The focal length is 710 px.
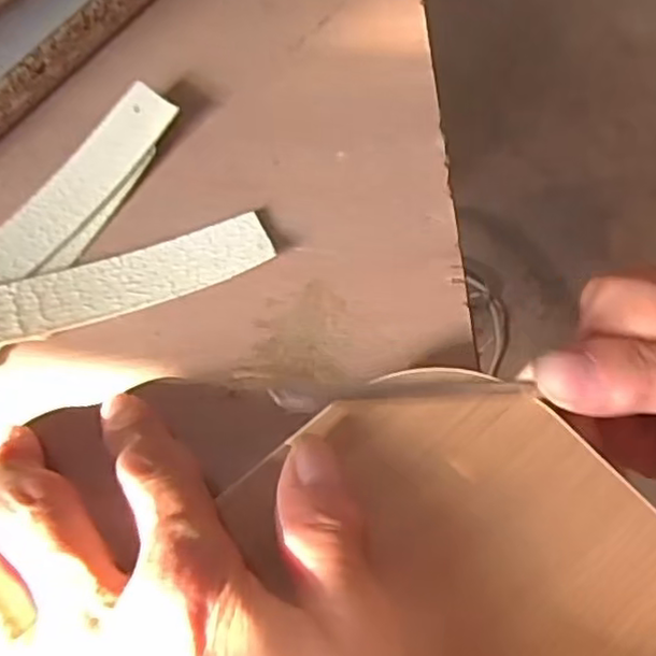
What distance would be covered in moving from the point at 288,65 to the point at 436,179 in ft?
0.263

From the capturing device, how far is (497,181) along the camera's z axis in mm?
1276

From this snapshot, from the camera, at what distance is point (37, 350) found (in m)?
0.262

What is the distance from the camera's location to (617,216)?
1232mm

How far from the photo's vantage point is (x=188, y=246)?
0.274 metres

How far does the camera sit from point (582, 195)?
125.5 cm

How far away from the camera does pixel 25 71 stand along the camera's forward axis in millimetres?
301

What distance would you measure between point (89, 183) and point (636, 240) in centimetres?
111.5

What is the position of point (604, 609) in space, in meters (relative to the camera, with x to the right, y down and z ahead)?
(0.078, 0.079, 0.186)

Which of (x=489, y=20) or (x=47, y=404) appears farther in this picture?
(x=489, y=20)

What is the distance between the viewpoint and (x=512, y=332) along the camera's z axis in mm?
1139

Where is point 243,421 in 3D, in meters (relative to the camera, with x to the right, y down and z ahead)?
(-0.028, 0.032, 0.242)

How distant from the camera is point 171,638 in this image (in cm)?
16.7

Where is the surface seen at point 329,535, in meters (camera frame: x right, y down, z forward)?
(0.000, 0.055, 0.185)

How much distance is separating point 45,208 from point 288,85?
105mm

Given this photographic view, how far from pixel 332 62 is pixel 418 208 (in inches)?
3.00

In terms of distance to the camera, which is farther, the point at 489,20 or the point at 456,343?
the point at 489,20

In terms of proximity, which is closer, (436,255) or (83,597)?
(83,597)

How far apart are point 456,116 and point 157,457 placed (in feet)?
3.965

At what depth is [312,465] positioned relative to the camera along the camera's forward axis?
0.203 meters

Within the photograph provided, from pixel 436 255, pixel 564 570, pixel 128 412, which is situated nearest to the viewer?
pixel 564 570

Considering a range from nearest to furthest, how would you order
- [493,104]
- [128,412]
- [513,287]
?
[128,412] → [513,287] → [493,104]

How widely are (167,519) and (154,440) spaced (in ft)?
0.113
